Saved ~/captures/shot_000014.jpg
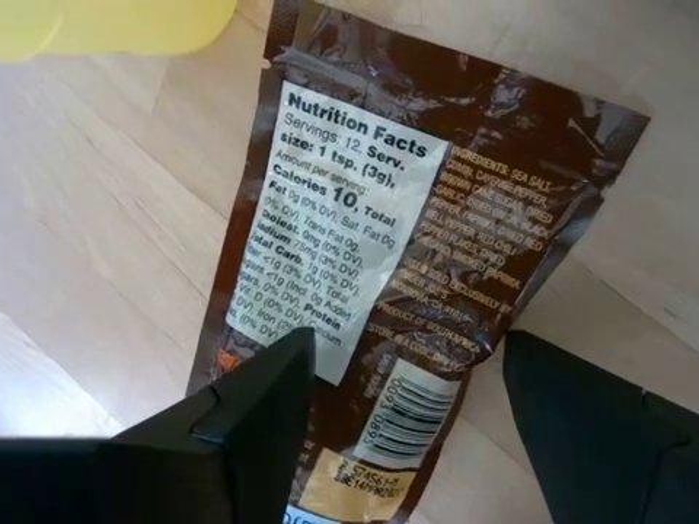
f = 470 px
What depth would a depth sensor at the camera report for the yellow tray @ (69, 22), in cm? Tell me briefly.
The camera is 8.4 centimetres from the yellow tray @ (69, 22).
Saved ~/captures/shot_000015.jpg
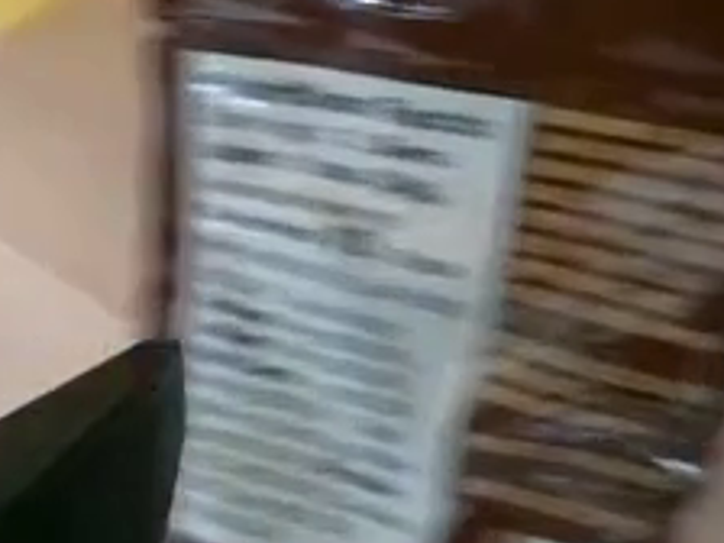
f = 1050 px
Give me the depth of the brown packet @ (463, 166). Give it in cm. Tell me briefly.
Its depth is about 11.0 centimetres.
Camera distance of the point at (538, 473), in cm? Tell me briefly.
About 11.9 centimetres.
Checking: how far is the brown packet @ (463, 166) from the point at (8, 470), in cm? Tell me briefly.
It comes to 5.6 centimetres.
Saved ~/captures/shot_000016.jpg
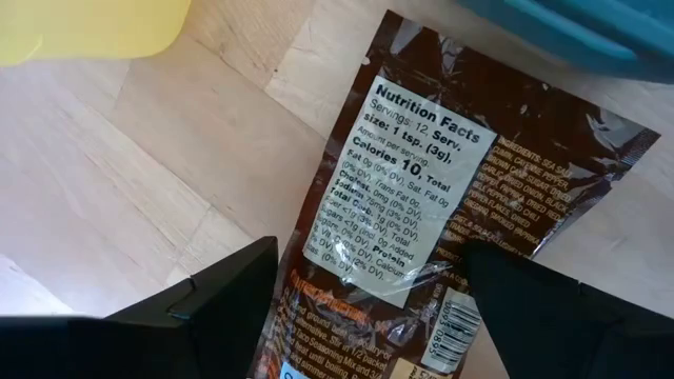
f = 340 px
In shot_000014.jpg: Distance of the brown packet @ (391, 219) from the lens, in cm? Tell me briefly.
Roughly 10.1 centimetres from the viewpoint.
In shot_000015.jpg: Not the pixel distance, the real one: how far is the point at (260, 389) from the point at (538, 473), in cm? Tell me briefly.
Just about 3.4 centimetres.
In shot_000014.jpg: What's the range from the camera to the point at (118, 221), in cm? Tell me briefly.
About 13.8 centimetres.
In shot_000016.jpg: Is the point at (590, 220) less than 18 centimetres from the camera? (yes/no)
yes
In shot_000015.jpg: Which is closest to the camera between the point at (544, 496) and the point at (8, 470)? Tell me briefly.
The point at (8, 470), by the look of it.
